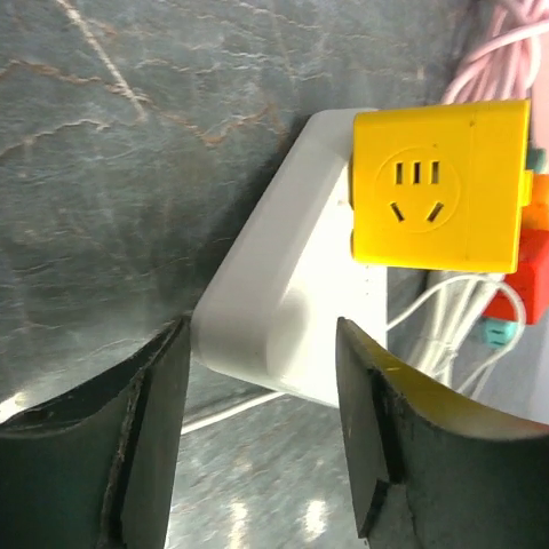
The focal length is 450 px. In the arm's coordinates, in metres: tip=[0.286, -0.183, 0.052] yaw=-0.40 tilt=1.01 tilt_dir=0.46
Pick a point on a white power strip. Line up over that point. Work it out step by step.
White power strip: pixel (288, 277)
Going straight down, the gripper lands at: (263, 332)
Gap right in the picture ≈ 0.003 m
Gap up in the picture ≈ 0.019 m
Picture right, in the arm's axes = (cos(yaw), sin(yaw)) = (cos(-0.40), sin(-0.40)) = (0.921, -0.389)
Picture up, in the arm's axes = (-sin(yaw), cos(yaw)) = (0.389, 0.921)
Move = gap right · picture right + gap up · picture up = 0.003 · (0.921, -0.389) + 0.019 · (0.389, 0.921) = (0.010, 0.016) m
New position = tip + move = (0.286, -0.183) + (0.010, 0.016) = (0.296, -0.167) m
Length of the move = √(0.010² + 0.016²) = 0.019 m
Lined up before moving (within 0.02 m)? 0.019 < 0.02, so yes
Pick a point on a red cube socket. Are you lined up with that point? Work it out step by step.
Red cube socket: pixel (534, 279)
Going straight down, the gripper lands at: (263, 332)
Gap right in the picture ≈ 0.283 m
Gap up in the picture ≈ -0.020 m, ignoring height (the point only appears above the landing spot because of the viewpoint)
Picture right, in the arm's axes = (cos(yaw), sin(yaw)) = (cos(-0.40), sin(-0.40)) = (0.921, -0.389)
Picture up, in the arm's axes = (-sin(yaw), cos(yaw)) = (0.389, 0.921)
Move = gap right · picture right + gap up · picture up = 0.283 · (0.921, -0.389) + (-0.020) · (0.389, 0.921) = (0.253, -0.129) m
New position = tip + move = (0.286, -0.183) + (0.253, -0.129) = (0.539, -0.312) m
Length of the move = √(0.253² + (-0.129)²) = 0.284 m
Lined up (within 0.02 m)? 0.284 ≥ 0.02, so no
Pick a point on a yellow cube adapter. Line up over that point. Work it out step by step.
Yellow cube adapter: pixel (440, 182)
Going straight down, the gripper lands at: (263, 332)
Gap right in the picture ≈ 0.049 m
Gap up in the picture ≈ 0.048 m
Picture right, in the arm's axes = (cos(yaw), sin(yaw)) = (cos(-0.40), sin(-0.40)) = (0.921, -0.389)
Picture up, in the arm's axes = (-sin(yaw), cos(yaw)) = (0.389, 0.921)
Move = gap right · picture right + gap up · picture up = 0.049 · (0.921, -0.389) + 0.048 · (0.389, 0.921) = (0.064, 0.025) m
New position = tip + move = (0.286, -0.183) + (0.064, 0.025) = (0.350, -0.158) m
Length of the move = √(0.064² + 0.025²) = 0.069 m
Lined up before moving (within 0.02 m)? 0.069 ≥ 0.02, so no
